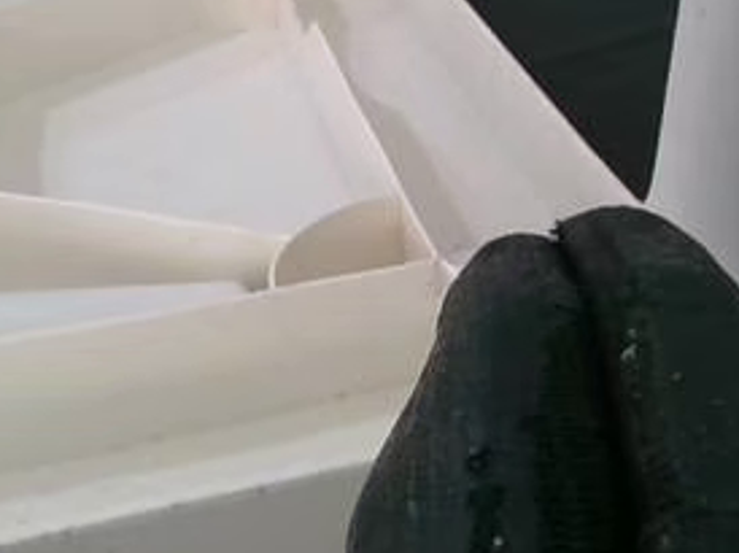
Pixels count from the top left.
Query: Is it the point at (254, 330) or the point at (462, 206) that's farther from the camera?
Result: Between the point at (254, 330) and the point at (462, 206), the greater distance from the camera belongs to the point at (462, 206).
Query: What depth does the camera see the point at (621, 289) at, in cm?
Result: Measured from the camera, the point at (621, 289) is 7.4 cm away.
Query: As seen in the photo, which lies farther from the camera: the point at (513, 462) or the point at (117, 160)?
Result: In terms of distance to the camera, between the point at (513, 462) and the point at (117, 160) the larger belongs to the point at (117, 160).
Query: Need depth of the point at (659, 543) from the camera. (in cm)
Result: The depth at the point at (659, 543) is 6.2 cm.
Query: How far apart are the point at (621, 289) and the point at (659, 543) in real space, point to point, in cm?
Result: In the real scene, the point at (621, 289) and the point at (659, 543) are separated by 1.9 cm, point to point.
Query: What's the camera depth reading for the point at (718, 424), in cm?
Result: The camera sees the point at (718, 424) at a depth of 6.4 cm.
